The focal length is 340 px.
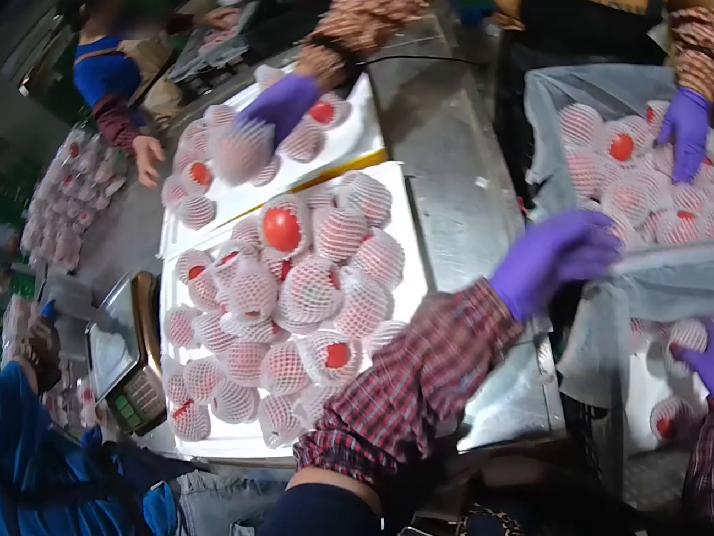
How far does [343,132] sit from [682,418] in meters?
0.88

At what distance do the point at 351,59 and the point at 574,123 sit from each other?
0.39 m

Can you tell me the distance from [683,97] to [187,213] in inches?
40.41

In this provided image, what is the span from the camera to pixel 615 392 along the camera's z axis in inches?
10.84

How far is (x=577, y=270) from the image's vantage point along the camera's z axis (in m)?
0.27

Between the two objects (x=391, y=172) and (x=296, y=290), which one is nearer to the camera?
(x=296, y=290)

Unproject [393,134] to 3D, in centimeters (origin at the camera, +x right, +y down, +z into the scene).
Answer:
(6.5, -28.1, 67.4)

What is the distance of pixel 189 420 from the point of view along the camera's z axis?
56.3 centimetres

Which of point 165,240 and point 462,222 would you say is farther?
point 165,240

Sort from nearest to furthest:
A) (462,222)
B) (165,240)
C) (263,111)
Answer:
(263,111)
(462,222)
(165,240)

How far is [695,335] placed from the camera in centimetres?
27.3

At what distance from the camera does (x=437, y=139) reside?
63.8cm

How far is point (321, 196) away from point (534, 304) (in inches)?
15.82

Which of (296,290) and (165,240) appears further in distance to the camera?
(165,240)

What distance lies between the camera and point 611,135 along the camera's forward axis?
1.354 feet

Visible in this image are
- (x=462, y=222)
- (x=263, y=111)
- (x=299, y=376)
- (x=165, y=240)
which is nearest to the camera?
(x=263, y=111)

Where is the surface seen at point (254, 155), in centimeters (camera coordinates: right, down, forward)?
(-14.7, -15.2, 43.4)

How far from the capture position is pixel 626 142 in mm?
407

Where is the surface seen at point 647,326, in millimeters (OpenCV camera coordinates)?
(537, 104, 455)

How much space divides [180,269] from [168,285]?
120mm

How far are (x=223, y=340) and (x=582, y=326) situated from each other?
57.2 centimetres

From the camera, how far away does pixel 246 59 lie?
103.7 cm

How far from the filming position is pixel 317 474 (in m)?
0.23
